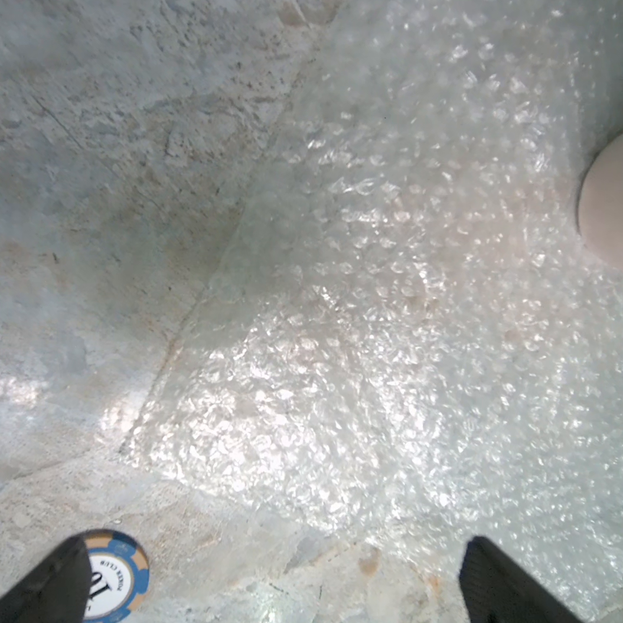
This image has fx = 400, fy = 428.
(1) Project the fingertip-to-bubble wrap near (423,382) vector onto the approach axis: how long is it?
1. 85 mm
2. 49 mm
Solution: 1
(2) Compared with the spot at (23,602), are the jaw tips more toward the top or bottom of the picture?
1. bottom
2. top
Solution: 2
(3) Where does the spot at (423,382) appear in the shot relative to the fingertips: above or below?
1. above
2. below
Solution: 1
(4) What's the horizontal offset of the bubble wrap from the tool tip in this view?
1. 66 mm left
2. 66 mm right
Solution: 2
